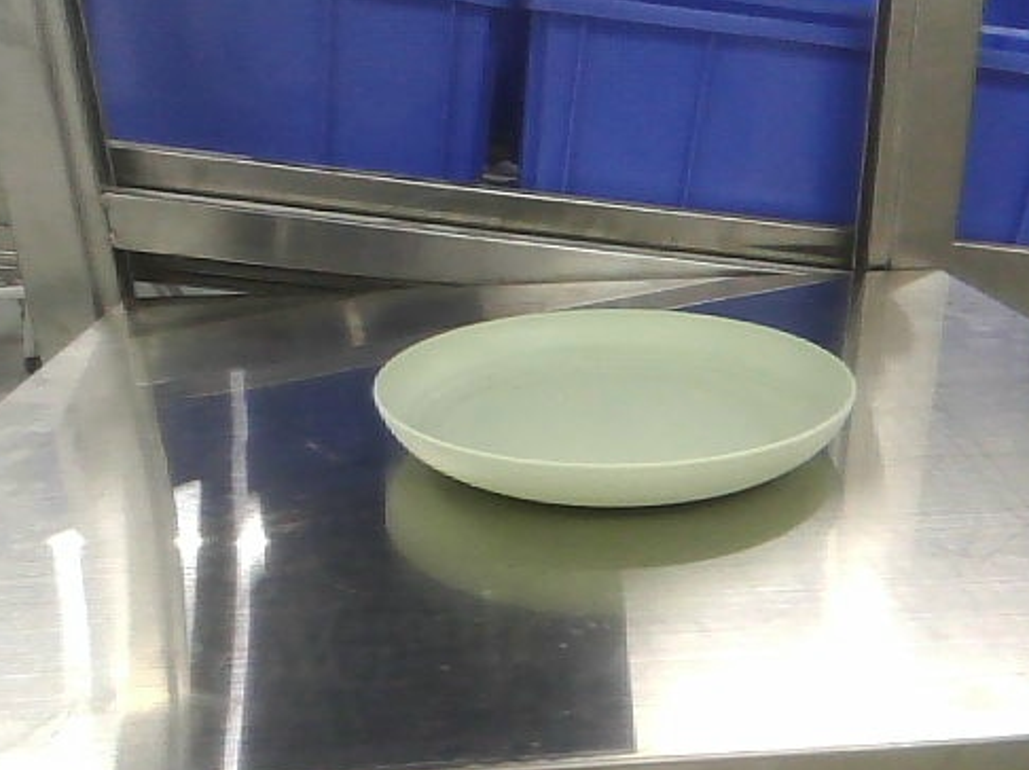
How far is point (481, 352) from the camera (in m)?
0.57
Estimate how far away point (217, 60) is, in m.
0.87
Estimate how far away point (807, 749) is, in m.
0.29
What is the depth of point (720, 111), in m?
0.84
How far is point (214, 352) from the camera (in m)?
0.80
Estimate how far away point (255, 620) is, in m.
0.36
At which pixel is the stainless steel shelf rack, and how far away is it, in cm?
(119, 227), 75.4 cm
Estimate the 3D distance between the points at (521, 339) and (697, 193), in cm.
33.8
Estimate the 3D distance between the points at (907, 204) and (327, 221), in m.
0.44
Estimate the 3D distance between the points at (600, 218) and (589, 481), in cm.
48.4
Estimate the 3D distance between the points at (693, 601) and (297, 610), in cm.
15.4
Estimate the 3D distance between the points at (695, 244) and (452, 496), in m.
0.46
